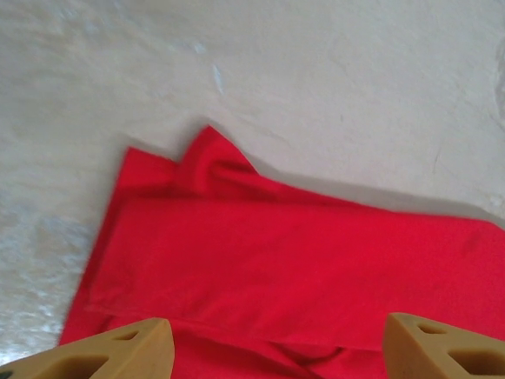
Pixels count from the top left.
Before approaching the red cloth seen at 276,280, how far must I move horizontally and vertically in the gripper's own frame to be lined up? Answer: right 0.001 m / down 0.047 m
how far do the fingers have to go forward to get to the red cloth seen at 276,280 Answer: approximately 0.081 m
